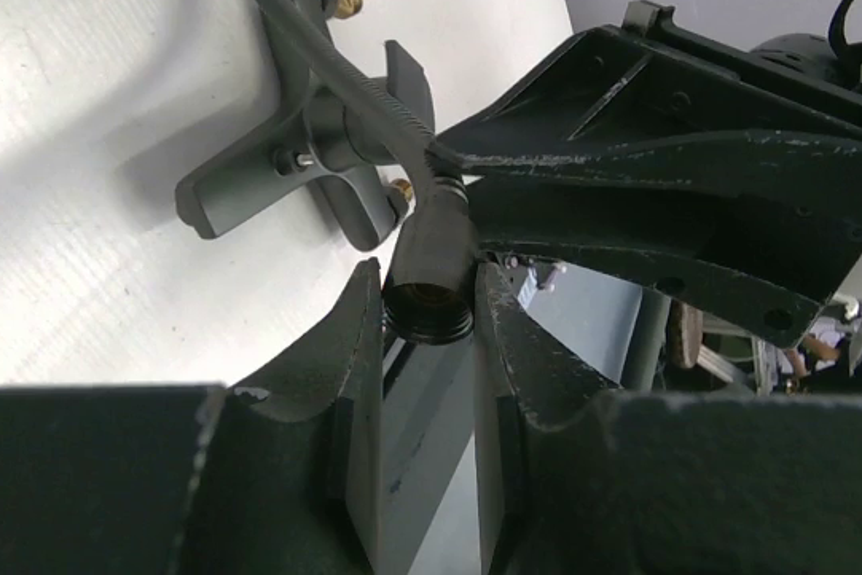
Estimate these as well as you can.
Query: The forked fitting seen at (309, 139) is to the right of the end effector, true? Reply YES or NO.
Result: NO
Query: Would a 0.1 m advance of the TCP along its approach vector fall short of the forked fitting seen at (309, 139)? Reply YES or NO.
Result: YES
